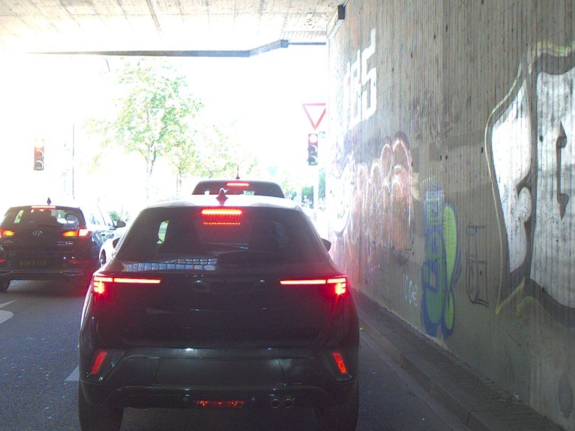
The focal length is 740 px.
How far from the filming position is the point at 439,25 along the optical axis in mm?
7728

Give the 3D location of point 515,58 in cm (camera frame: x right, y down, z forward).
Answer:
(176, -116, 579)

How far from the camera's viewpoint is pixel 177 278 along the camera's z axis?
4.28m

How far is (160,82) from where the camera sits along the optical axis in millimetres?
54145

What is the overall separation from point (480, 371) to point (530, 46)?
2.60 metres

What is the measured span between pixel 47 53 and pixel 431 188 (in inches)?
472

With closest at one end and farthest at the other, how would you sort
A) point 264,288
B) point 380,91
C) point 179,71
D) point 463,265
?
1. point 264,288
2. point 463,265
3. point 380,91
4. point 179,71

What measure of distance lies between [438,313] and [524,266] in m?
2.23

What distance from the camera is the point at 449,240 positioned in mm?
7380

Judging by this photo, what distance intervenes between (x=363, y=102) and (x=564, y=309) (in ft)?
24.4

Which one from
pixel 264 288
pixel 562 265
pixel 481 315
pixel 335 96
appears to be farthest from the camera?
pixel 335 96

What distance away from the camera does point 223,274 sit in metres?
4.23

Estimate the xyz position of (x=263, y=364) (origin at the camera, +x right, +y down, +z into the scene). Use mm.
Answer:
(-135, 802, 4210)

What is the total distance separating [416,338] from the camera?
8031mm

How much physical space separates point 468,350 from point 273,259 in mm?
3162

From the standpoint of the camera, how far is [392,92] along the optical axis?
390 inches

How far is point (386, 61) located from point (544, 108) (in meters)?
5.27

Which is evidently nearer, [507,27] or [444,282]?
[507,27]

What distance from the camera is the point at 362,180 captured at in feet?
39.7

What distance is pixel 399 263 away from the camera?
954cm

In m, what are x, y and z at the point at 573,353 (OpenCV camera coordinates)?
(1.82, 0.84, 4.83)

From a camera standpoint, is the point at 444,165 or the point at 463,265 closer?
the point at 463,265

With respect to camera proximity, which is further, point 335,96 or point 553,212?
point 335,96
